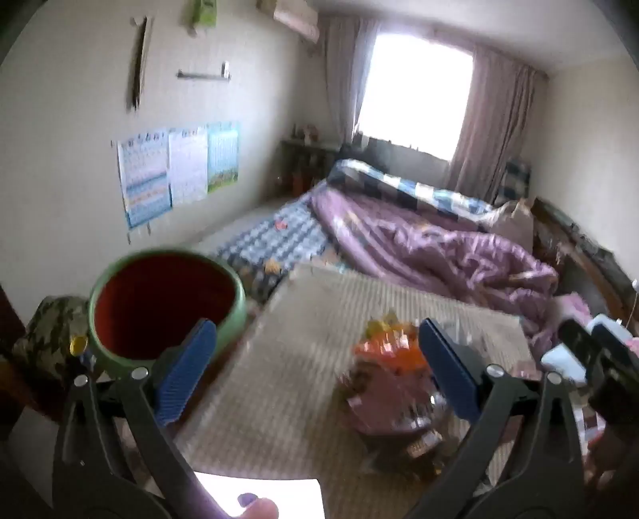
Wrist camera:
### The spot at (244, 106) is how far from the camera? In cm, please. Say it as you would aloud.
One hundred eighty-three centimetres.

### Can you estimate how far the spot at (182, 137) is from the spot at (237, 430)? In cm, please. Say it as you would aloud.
One hundred seventy-four centimetres.

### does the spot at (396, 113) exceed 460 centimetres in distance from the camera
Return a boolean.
False

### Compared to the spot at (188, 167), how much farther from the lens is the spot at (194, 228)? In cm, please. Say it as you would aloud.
Twenty-eight centimetres.

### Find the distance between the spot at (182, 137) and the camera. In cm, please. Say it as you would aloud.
One hundred thirty-eight centimetres.

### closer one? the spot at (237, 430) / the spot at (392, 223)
The spot at (237, 430).

